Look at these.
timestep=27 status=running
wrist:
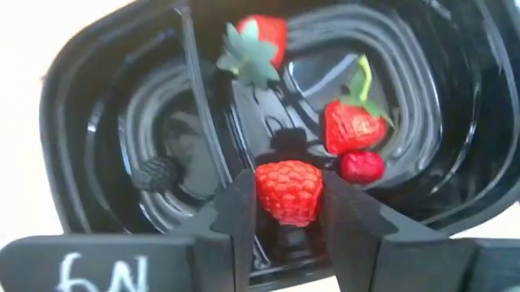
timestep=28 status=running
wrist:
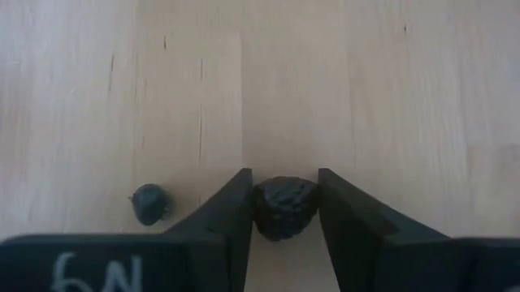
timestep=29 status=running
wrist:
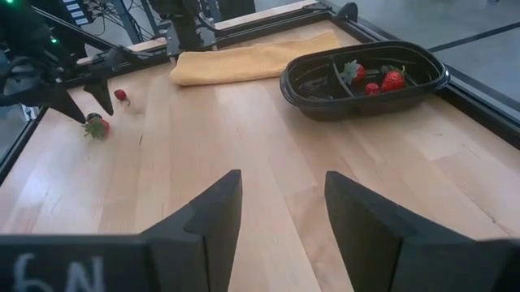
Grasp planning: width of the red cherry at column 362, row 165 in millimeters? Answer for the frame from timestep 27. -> 23 mm.
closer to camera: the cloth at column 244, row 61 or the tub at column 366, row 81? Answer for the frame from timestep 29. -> The tub.
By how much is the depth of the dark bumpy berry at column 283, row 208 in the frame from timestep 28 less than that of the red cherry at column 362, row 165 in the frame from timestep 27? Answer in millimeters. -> 44 mm.
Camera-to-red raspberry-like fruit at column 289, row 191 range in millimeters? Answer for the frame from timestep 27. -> 96 mm.
